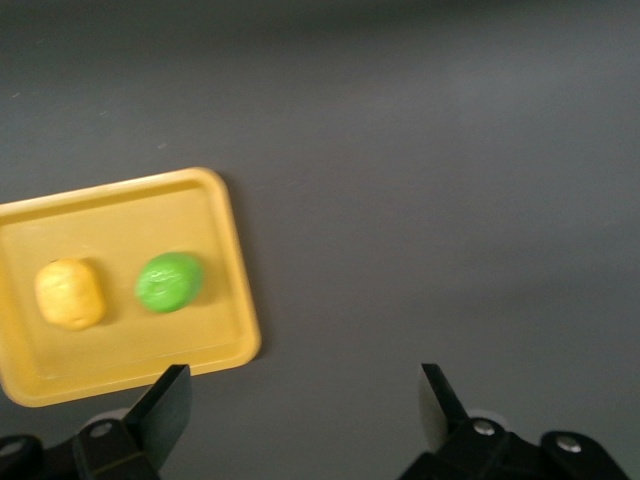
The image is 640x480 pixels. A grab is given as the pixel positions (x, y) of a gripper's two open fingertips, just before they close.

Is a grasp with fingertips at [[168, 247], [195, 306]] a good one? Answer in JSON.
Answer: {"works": true}

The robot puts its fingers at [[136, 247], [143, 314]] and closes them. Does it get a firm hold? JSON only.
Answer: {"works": false, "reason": "slips"}

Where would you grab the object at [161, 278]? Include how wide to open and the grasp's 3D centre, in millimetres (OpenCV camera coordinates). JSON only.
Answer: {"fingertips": [[147, 253], [195, 307]], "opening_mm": 90, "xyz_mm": [-190, 49, 487]}

